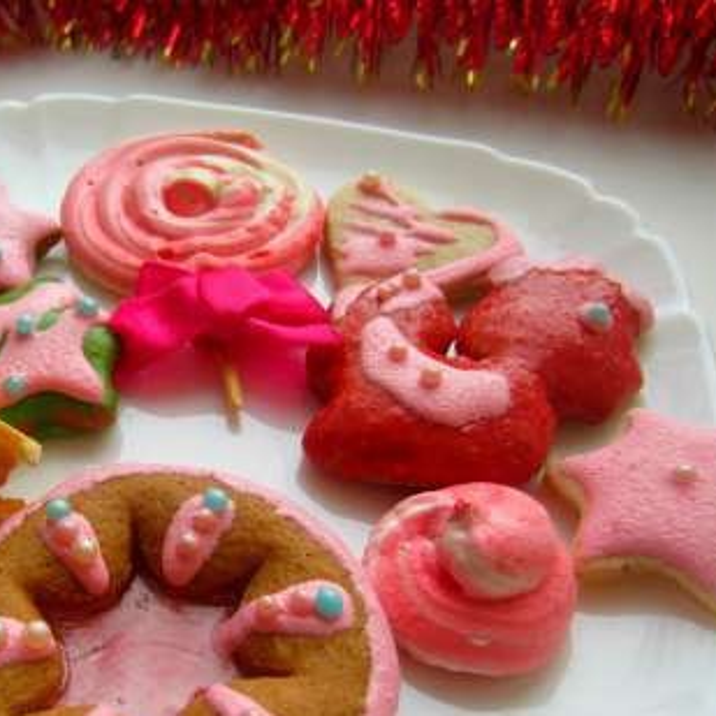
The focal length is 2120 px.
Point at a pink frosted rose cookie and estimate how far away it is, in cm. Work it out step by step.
Position in the image: (188, 209)
Edge pixels: (63, 212), (323, 207)
Size in the image = √((323 - 63)² + (212 - 207)²) = 260 px
Actual size ≈ 7.3 cm
Depth = focal length · actual size / size in the image = 2120 · 7.3 / 260 = 59.5 cm
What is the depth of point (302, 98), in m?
0.682
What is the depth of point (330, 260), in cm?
59.9
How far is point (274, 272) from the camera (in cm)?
58.1
